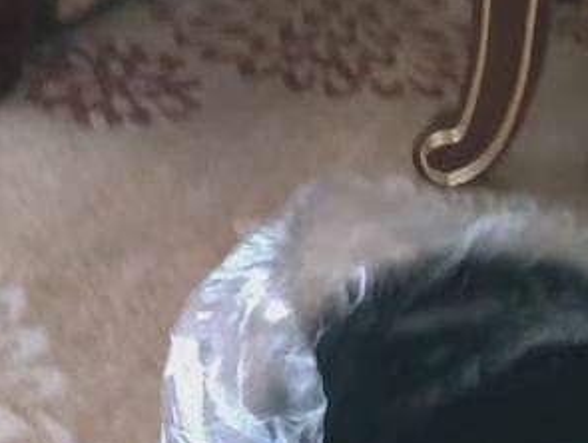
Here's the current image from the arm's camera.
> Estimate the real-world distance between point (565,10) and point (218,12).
59.8 cm
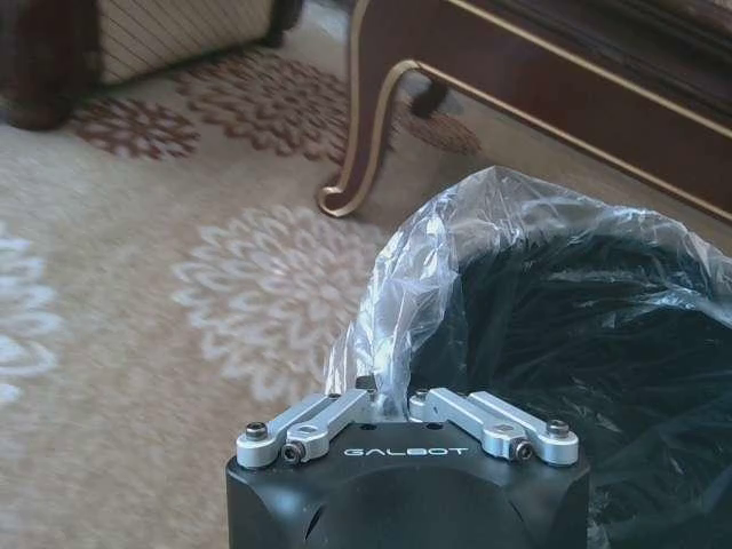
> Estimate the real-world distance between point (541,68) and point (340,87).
83.1 cm
